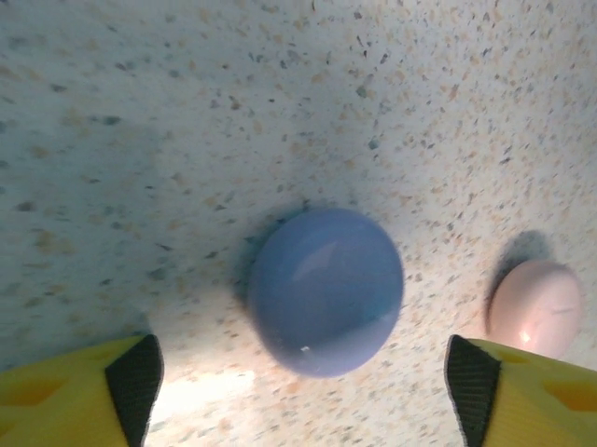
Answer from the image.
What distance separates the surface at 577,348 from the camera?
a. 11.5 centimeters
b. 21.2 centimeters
b
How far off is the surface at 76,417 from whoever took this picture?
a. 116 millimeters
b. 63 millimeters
b
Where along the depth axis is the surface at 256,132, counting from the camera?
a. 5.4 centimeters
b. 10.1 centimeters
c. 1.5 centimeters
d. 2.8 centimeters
b
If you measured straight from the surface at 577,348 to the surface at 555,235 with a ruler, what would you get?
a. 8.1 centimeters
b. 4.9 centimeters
a
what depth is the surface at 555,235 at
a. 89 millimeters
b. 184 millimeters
b
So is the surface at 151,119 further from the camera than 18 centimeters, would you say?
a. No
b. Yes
a
